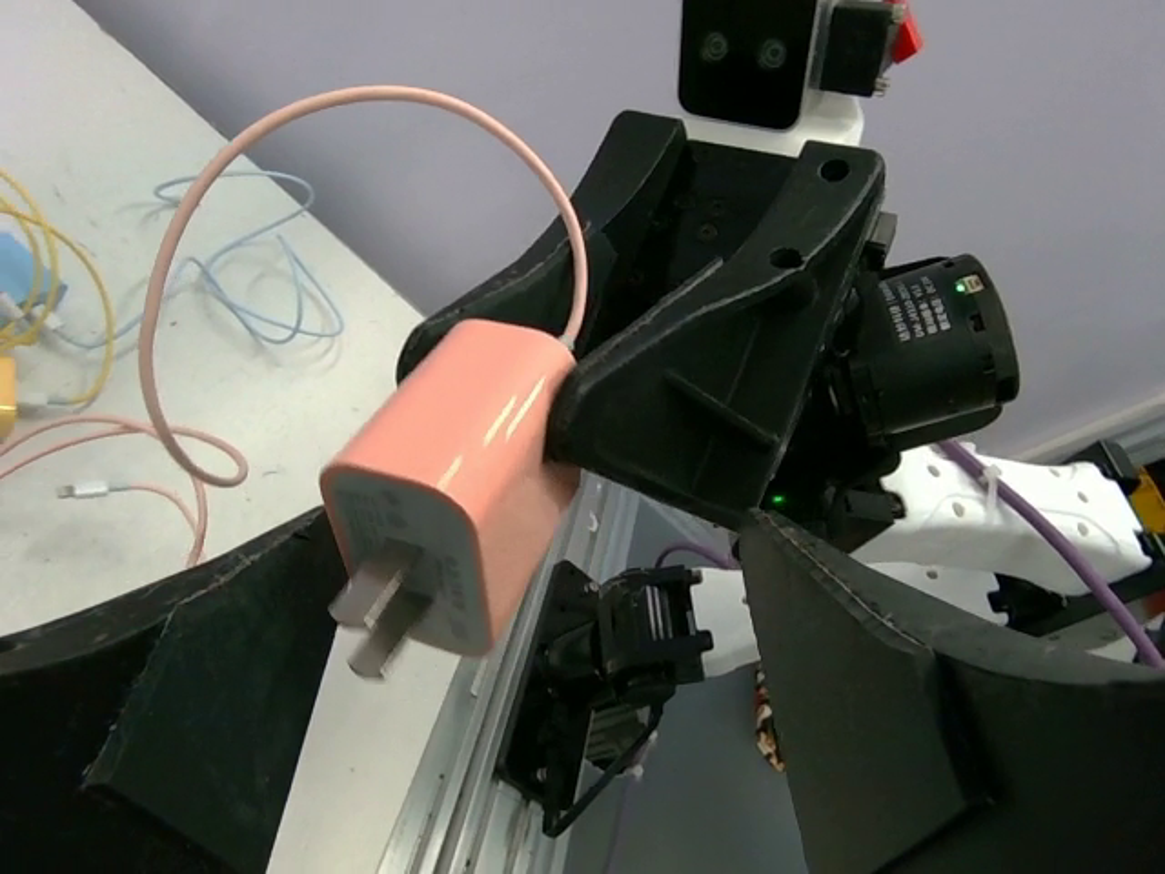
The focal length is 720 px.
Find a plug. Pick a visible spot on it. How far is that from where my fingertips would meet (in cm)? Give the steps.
Where the fingertips would meet: at (543, 524), depth ~ 14.9 cm
Plug: at (446, 499), depth ~ 10.3 cm
Ahead = object depth - fingertip depth = 10.3 - 14.9 = -4.6 cm
Right of the fingertips ~ -1.2 cm
Down from the fingertips ~ -0.9 cm
Distance = sqrt(ahead**2 + right**2 + down**2) = sqrt((-4.6)**2 + (-1.2)**2 + (-0.9)**2) = 4.8 cm
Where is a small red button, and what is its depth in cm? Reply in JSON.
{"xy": [907, 44], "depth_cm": 20.6}
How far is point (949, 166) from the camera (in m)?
0.54
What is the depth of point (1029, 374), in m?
0.64
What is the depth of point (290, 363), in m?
0.54
